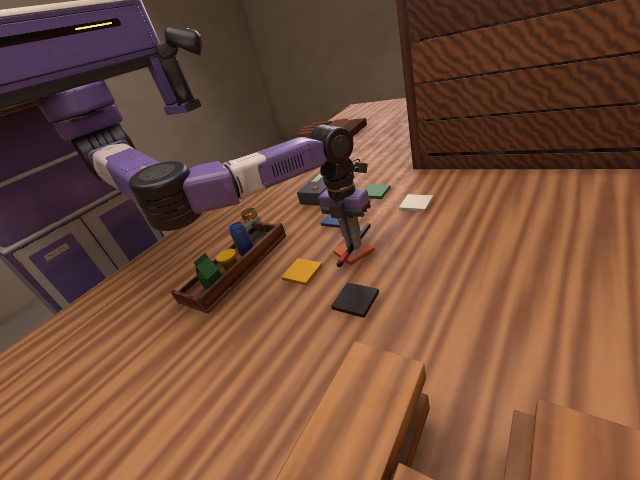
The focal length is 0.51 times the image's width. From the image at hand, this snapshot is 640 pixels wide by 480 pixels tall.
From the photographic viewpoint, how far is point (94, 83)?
75.5 cm

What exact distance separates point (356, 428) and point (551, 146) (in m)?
0.972

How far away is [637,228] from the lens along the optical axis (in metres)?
0.714

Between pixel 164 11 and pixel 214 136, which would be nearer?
pixel 164 11

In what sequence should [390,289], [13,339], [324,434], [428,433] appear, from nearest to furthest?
[324,434]
[428,433]
[390,289]
[13,339]

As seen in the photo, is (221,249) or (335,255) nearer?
(335,255)

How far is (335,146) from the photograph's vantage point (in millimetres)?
679

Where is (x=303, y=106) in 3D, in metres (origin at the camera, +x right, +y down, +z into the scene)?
(-0.223, -1.807, 4.548)

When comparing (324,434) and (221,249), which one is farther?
(221,249)

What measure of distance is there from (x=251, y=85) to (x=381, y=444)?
4.760 metres

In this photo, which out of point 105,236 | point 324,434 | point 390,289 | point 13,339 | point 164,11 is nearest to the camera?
point 324,434

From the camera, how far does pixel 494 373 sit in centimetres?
53.4

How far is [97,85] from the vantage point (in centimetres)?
76.1

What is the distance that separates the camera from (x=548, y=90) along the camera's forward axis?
885 mm

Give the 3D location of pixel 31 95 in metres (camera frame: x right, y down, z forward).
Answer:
(-0.575, -0.288, 0.670)

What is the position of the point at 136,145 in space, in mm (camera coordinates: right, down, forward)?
(-1802, -928, 3300)

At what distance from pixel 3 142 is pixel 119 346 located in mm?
827

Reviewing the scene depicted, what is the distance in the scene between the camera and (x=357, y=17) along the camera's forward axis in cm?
356.8

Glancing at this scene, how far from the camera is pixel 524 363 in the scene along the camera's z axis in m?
0.536

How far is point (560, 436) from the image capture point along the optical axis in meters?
0.324

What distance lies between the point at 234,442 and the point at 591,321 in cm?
62.7

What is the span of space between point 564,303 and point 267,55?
15.321ft

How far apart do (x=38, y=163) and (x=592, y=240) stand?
1638 millimetres
